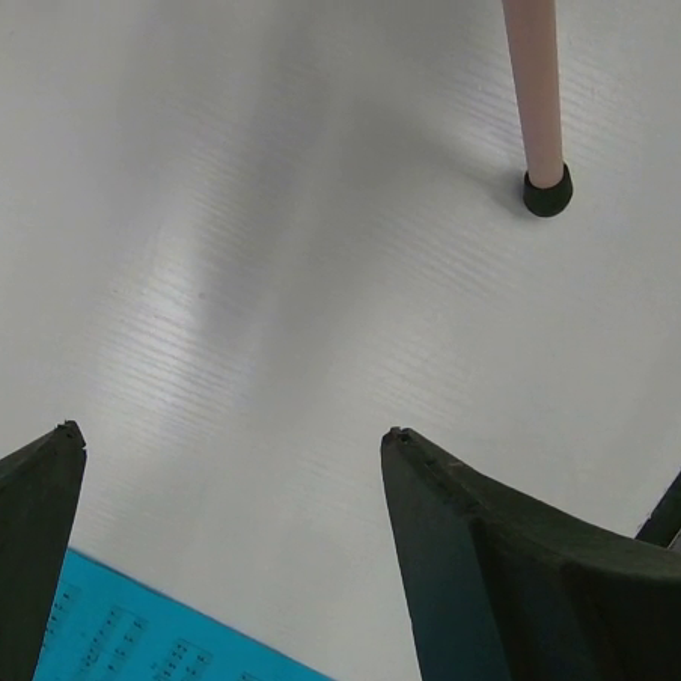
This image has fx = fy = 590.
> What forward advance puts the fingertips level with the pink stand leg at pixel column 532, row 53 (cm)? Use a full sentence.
Along where the gripper points, the separation between its tips and the pink stand leg at pixel column 532, row 53 is 10.4 centimeters.
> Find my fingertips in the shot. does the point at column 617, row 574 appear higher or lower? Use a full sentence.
In the shot, the point at column 617, row 574 appears lower than the fingertips.
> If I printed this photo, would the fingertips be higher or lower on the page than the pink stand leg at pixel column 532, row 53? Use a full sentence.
In the photo, the fingertips appear lower than the pink stand leg at pixel column 532, row 53.
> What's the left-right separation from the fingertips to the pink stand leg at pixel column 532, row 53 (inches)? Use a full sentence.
The lateral shift required before the jaws line up with the pink stand leg at pixel column 532, row 53 is 3.5 inches to the right.
